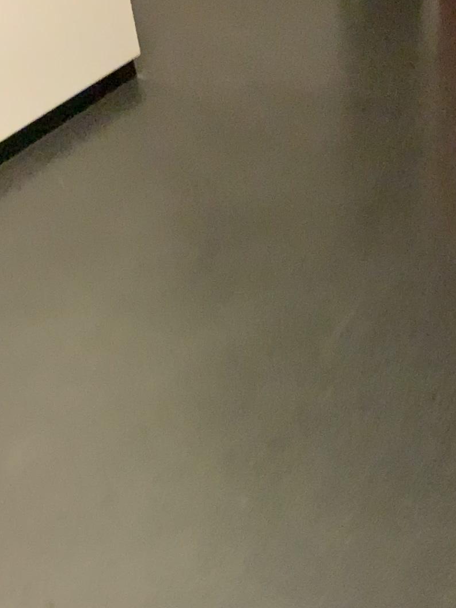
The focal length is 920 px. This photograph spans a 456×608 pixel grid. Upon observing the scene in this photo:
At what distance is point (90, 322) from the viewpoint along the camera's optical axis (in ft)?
7.65

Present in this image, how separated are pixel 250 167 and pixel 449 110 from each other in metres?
0.72

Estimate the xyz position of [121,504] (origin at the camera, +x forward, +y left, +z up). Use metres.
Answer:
(1.80, 0.21, -0.39)

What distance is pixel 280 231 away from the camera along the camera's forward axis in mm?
2572

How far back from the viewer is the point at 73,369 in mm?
2180

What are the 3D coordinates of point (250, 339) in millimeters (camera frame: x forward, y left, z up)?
(2189, -54, -86)

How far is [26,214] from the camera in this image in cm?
283

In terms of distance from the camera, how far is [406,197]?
2.64 metres

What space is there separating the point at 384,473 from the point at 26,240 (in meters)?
1.38

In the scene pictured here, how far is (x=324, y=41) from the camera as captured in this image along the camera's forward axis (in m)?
3.70

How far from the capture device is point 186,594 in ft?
5.25

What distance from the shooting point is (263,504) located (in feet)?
5.74

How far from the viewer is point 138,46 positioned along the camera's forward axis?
3823 mm

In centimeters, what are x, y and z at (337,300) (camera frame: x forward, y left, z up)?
(228, -27, 1)
